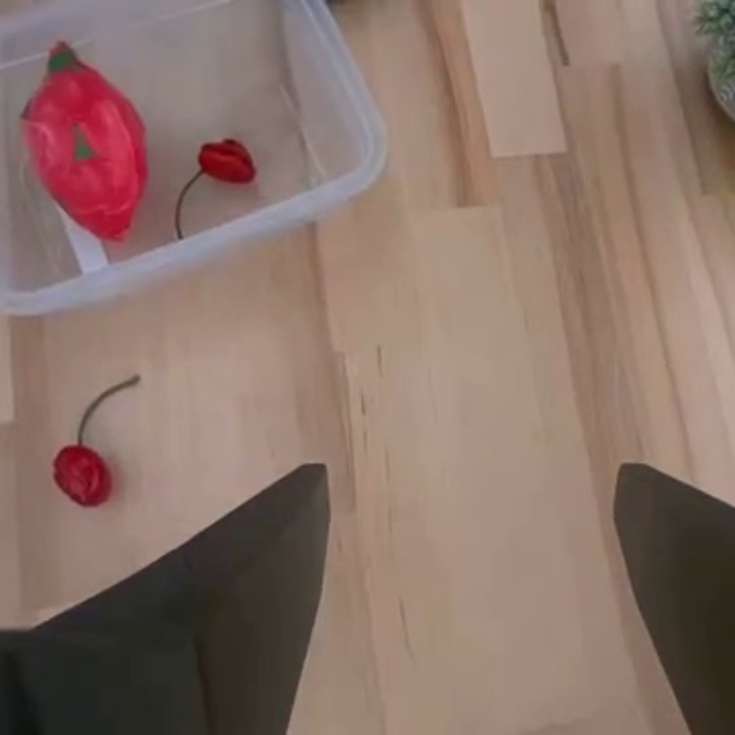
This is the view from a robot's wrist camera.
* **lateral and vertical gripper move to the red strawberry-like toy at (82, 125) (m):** left: 0.143 / up: 0.056
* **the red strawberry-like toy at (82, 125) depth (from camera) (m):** 0.258
